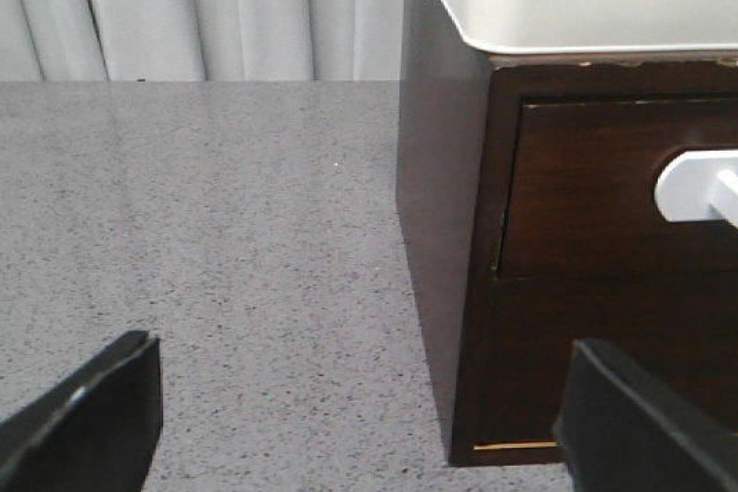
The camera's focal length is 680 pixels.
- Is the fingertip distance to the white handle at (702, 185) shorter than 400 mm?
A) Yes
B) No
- A)
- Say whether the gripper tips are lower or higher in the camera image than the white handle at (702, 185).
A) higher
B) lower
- B)
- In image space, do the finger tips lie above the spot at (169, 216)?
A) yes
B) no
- B)
